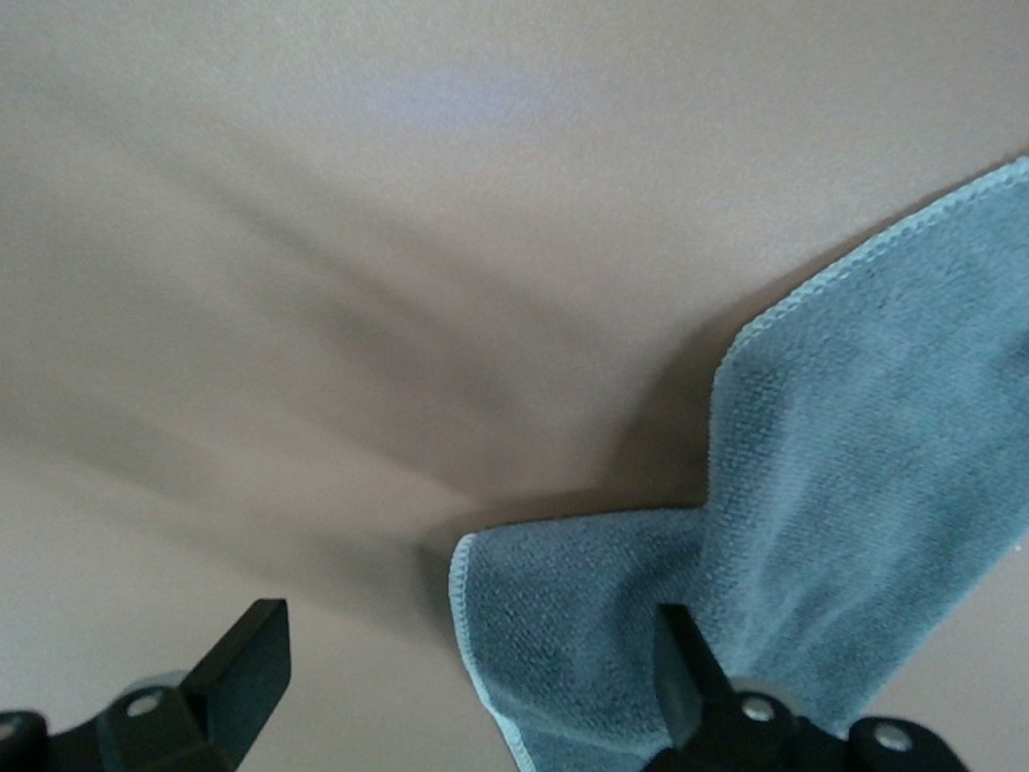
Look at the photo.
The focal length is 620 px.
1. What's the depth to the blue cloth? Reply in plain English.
It's 19.2 centimeters away.
